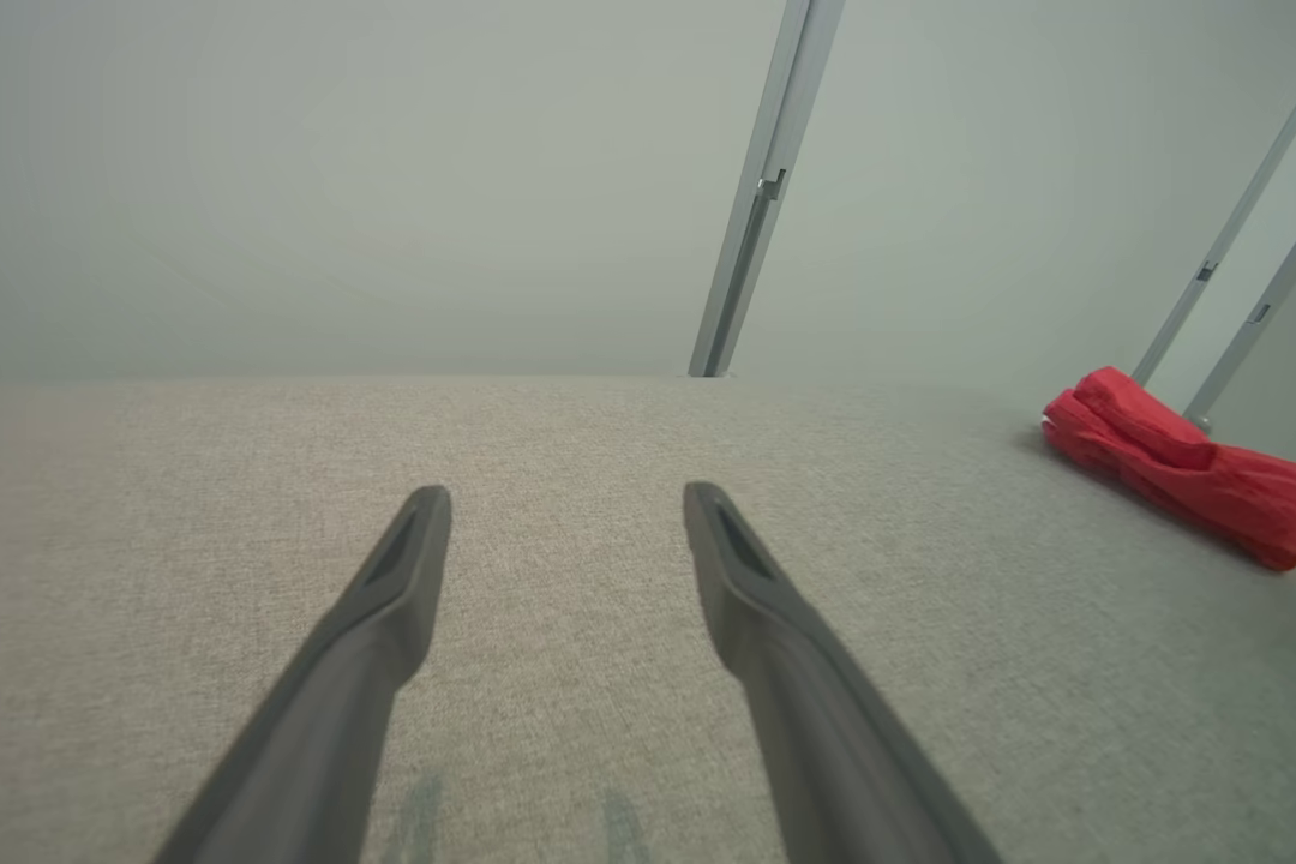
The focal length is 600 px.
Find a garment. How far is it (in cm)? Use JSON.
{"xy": [1176, 468], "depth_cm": 33.5}
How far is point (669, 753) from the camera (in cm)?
15.8
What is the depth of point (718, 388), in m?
0.41
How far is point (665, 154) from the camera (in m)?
0.64
